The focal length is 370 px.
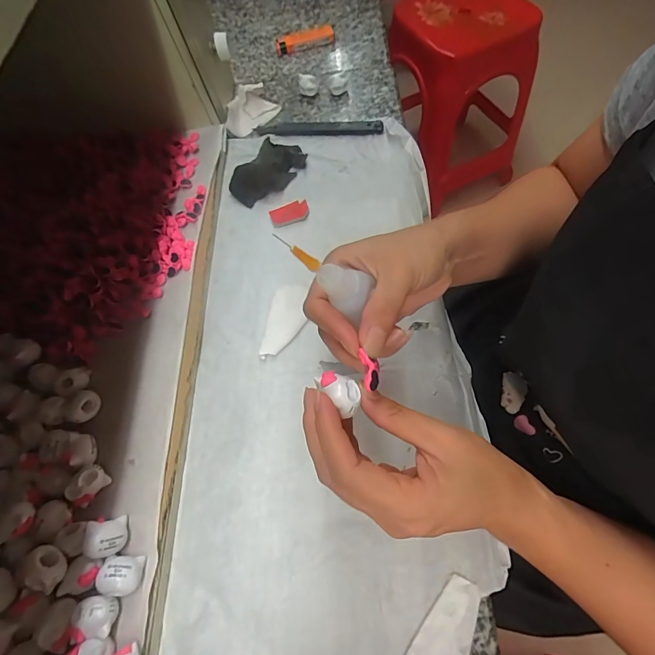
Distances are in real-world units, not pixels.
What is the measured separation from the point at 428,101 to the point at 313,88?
687 mm

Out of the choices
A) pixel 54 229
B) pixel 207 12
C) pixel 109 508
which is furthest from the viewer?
pixel 207 12

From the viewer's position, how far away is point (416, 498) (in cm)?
16.4

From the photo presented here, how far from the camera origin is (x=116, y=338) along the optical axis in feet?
1.06

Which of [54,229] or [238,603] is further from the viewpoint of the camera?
[54,229]

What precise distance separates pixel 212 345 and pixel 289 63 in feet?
1.38

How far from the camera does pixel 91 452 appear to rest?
0.911 ft

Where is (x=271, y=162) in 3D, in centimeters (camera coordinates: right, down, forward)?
(-5.9, -17.3, 38.2)

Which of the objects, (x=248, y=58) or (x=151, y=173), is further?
(x=248, y=58)

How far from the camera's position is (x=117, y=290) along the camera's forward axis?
33.1cm

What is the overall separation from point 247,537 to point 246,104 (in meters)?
0.46

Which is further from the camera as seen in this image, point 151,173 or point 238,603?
point 151,173

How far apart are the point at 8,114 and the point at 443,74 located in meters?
0.94

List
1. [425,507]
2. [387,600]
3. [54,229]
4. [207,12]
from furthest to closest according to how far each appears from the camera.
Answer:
[207,12]
[54,229]
[387,600]
[425,507]

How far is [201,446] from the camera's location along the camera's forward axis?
0.967 ft

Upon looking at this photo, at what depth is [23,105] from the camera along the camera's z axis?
0.41 metres

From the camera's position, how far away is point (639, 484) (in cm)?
20.2

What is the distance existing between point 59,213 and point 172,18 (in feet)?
0.68

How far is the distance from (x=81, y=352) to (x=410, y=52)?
104.5 cm

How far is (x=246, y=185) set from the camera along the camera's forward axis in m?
0.39

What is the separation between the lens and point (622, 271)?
194mm

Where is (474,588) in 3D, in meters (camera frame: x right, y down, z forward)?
(0.094, 0.167, 0.237)

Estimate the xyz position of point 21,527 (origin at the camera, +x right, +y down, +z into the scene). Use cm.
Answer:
(-19.6, 12.8, 24.2)
